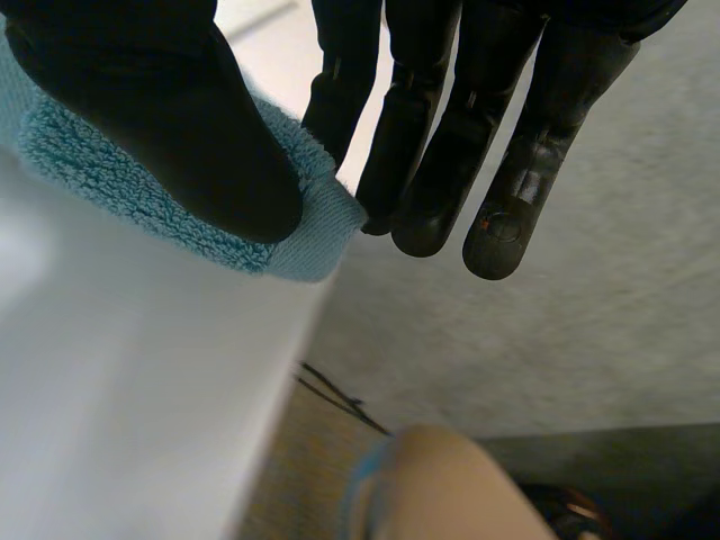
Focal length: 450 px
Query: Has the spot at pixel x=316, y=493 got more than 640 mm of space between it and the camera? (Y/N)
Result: Y
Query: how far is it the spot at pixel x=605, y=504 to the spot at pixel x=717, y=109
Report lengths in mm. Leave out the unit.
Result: 1083
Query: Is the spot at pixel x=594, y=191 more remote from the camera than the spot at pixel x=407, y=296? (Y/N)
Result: N
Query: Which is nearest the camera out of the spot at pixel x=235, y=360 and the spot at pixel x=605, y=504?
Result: spot at pixel x=235, y=360
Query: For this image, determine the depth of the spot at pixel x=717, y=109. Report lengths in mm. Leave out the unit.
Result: 541
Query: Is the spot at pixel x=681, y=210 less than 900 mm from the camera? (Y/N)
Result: Y
